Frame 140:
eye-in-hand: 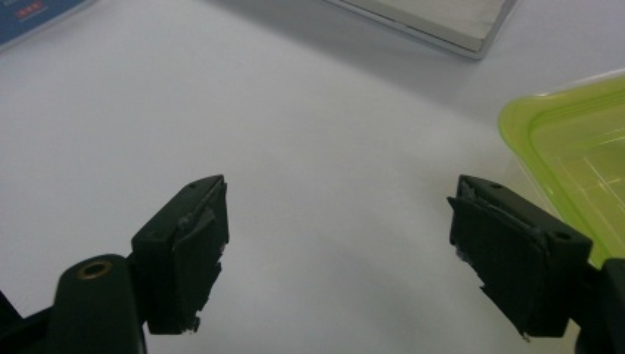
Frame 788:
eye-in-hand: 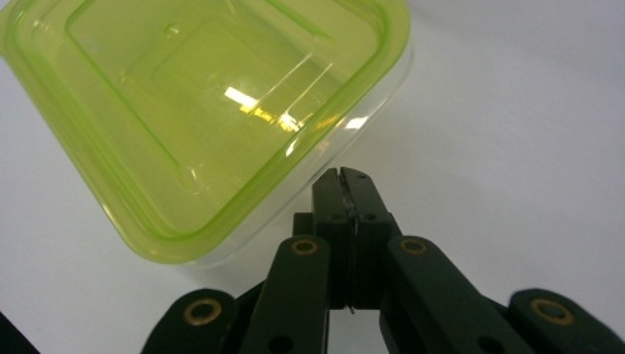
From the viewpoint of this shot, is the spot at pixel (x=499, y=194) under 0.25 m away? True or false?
True.

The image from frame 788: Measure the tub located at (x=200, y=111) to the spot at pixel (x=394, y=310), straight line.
Approx. 0.147 m.

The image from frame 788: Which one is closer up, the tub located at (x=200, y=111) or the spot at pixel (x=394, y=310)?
The spot at pixel (x=394, y=310).

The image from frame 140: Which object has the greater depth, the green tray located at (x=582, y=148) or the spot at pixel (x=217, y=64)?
The spot at pixel (x=217, y=64).

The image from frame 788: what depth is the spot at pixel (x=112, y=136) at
Approx. 0.180 m.

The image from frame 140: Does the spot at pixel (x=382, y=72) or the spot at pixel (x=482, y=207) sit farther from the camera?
The spot at pixel (x=382, y=72).

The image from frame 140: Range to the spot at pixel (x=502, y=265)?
Approx. 0.076 m.

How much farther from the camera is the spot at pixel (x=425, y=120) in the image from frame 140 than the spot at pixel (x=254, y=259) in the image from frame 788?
0.052 m.

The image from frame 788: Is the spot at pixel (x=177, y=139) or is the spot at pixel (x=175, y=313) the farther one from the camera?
The spot at pixel (x=177, y=139).

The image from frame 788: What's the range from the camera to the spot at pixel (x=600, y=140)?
Approx. 0.130 m.

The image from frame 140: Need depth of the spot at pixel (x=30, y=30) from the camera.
Approx. 0.257 m.

